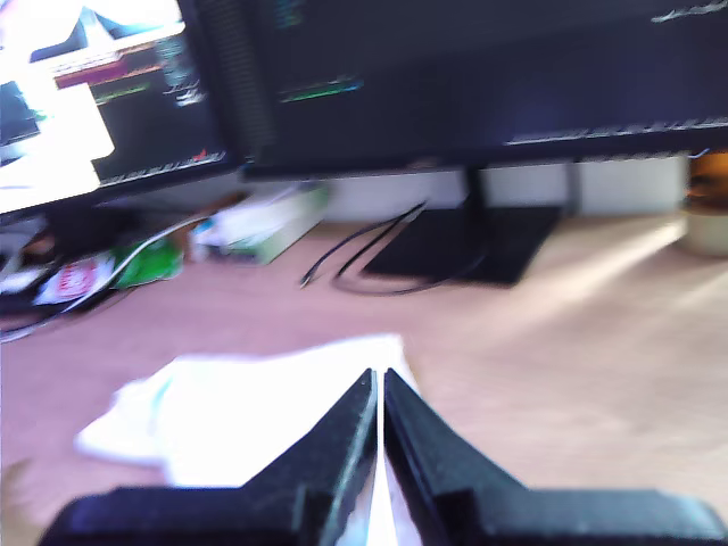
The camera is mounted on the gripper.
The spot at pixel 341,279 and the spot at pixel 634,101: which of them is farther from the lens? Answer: the spot at pixel 341,279
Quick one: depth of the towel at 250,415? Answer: 40.8cm
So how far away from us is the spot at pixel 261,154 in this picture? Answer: 62.4cm
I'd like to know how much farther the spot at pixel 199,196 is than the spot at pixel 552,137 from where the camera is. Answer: 43.5cm
